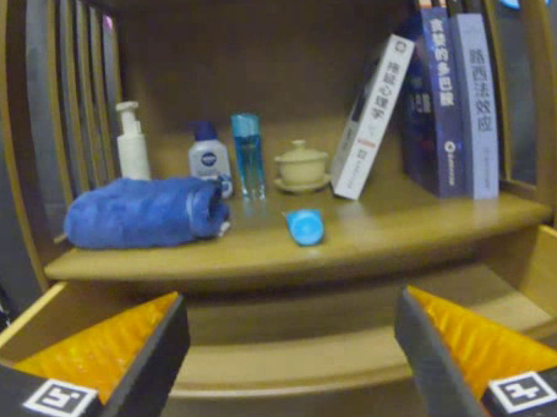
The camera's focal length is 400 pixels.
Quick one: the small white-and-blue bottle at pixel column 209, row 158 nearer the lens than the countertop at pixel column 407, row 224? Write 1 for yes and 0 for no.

0

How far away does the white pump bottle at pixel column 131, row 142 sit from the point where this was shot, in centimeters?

55.9 centimetres

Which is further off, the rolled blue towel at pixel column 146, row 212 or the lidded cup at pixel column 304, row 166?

The lidded cup

